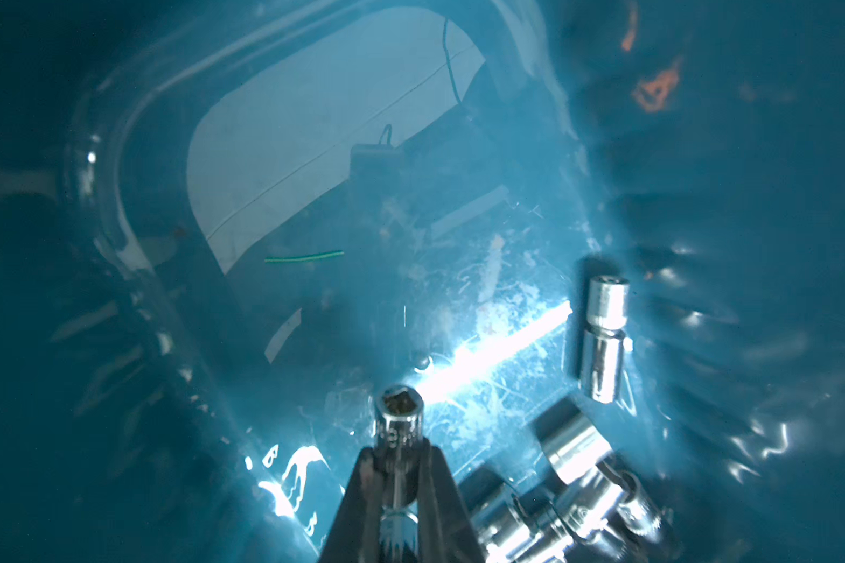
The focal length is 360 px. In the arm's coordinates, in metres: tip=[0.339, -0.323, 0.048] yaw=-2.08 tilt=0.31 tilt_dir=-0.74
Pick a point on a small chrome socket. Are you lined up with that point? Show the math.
Small chrome socket: pixel (399, 419)
Spot straight below the gripper: (399, 461)
Offset right in the image ~ -0.001 m
Offset up in the image ~ 0.016 m
Image right, in the arm's axes = (cos(yaw), sin(yaw)) = (cos(-2.08), sin(-2.08)) = (-0.487, -0.873)
Image up, in the arm's axes = (-sin(yaw), cos(yaw)) = (0.873, -0.487)
Move = offset right * image right + offset up * image up = -0.001 * (-0.487, -0.873) + 0.016 * (0.873, -0.487) = (0.014, -0.007) m
Goal = tip + move = (0.339, -0.323) + (0.014, -0.007) = (0.353, -0.330) m
Length of the move = sqrt(0.014**2 + (-0.007)**2) = 0.016 m
Lined up (within 0.02 m)? 0.016 < 0.02, so yes
